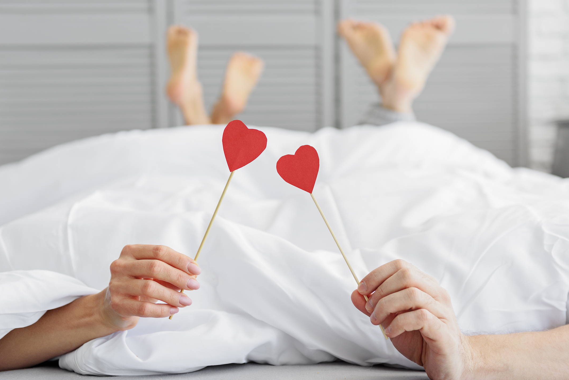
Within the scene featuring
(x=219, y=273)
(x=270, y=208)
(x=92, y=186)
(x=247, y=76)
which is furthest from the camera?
(x=247, y=76)

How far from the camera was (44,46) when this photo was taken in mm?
2487

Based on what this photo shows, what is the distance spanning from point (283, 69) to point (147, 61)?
697 millimetres

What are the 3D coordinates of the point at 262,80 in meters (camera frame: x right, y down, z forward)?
(-0.11, -0.57, 2.58)

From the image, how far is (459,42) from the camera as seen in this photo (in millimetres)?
2593

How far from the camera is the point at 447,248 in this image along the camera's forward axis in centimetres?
68

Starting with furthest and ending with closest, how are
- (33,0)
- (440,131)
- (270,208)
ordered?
(33,0), (440,131), (270,208)

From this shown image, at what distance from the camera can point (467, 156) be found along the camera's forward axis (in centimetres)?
135

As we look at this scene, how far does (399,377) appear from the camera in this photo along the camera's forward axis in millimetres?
613

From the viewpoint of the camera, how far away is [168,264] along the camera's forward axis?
576mm

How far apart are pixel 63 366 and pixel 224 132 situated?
0.40 metres

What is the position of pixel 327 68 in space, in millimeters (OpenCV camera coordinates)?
(221, -625, 2565)

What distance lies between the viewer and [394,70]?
1825 millimetres

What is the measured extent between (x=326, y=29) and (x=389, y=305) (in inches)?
87.6

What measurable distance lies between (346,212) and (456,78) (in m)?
2.04

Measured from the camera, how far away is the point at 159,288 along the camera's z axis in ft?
1.85

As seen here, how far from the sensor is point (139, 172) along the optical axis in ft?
4.05

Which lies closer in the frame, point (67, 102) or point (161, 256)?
point (161, 256)

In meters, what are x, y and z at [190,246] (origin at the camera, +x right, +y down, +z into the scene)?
(-0.14, 0.08, 0.72)

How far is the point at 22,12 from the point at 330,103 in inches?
63.5

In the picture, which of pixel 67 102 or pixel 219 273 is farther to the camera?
pixel 67 102

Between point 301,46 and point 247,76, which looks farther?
point 301,46

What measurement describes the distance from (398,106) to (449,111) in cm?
89
